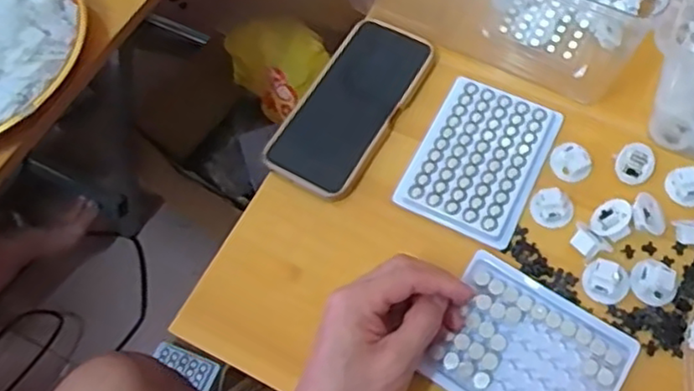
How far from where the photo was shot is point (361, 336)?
40.2 centimetres

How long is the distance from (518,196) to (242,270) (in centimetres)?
21.3

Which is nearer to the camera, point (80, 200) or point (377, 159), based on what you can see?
point (377, 159)

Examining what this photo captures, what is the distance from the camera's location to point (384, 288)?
0.410 meters

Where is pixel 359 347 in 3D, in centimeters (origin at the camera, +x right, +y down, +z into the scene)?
(0.9, 8.9, 40.1)

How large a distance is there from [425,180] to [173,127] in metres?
0.587

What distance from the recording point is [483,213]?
48.6cm

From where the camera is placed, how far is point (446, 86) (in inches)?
21.31

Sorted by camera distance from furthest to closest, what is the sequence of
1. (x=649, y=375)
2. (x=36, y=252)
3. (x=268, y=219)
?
(x=36, y=252)
(x=268, y=219)
(x=649, y=375)

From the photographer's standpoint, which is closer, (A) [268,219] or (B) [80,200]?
(A) [268,219]

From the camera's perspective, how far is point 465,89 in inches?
20.73

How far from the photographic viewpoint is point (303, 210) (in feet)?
1.673

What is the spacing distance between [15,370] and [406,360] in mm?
640

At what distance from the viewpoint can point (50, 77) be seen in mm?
554

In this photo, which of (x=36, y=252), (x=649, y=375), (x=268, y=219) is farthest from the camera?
(x=36, y=252)

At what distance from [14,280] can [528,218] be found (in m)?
0.726

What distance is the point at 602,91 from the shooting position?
0.517m

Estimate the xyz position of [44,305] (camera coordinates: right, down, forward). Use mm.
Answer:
(-403, 144, 962)

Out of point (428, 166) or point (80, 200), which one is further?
point (80, 200)

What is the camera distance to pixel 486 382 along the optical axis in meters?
0.443

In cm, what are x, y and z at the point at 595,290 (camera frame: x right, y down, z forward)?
(17.9, 6.8, 45.5)

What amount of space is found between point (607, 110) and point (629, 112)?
19 mm

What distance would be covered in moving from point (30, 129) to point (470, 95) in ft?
1.162
